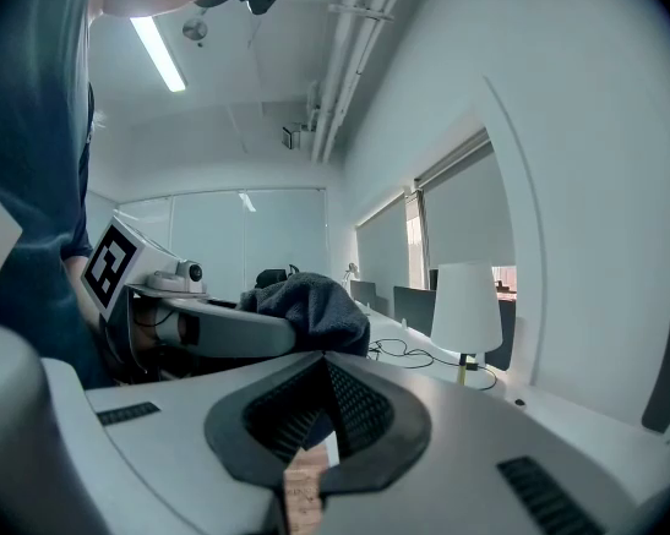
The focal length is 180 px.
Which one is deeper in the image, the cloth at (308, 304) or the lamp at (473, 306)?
The lamp.
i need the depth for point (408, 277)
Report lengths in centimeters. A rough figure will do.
Roughly 137 centimeters.
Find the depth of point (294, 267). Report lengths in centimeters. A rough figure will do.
Roughly 207 centimeters.
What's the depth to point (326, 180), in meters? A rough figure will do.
Roughly 2.56 meters.
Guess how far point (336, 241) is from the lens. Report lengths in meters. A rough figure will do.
Roughly 2.54 meters.
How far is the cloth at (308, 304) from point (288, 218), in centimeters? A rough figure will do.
Roughly 249 centimeters.
